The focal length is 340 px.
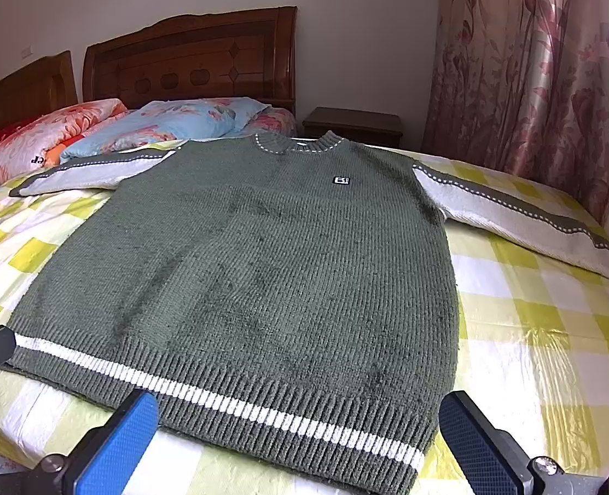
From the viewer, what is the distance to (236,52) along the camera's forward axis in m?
1.592

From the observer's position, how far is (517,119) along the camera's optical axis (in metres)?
0.512

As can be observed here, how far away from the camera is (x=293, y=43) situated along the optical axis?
5.048 feet

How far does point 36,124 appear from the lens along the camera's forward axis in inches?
42.99

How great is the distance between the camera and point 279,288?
258 mm

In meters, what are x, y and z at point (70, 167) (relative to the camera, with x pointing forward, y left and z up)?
(0.501, 0.426, 0.163)

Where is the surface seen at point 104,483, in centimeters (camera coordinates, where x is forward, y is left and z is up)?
(5.8, 5.1, -5.7)

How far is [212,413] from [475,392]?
17.1cm

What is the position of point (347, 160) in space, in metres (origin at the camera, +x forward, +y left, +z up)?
(0.485, -0.062, 0.130)

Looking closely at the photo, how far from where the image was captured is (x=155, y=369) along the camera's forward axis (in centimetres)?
19.6

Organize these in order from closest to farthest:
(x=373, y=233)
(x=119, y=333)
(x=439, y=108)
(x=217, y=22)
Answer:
(x=119, y=333)
(x=373, y=233)
(x=439, y=108)
(x=217, y=22)

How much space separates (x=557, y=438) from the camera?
0.503 ft

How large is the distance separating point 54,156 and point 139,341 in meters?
1.226

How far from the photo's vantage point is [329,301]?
24.9 cm

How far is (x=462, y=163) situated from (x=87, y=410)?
0.621m

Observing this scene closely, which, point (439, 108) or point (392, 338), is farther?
point (439, 108)

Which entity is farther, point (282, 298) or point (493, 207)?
point (493, 207)

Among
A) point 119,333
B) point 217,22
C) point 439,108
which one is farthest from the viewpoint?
point 217,22

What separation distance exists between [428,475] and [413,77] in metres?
1.820

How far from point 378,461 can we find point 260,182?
345 millimetres

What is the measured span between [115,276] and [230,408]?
17.6cm

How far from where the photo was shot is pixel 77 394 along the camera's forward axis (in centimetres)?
18.0

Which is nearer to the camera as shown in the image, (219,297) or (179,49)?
(219,297)
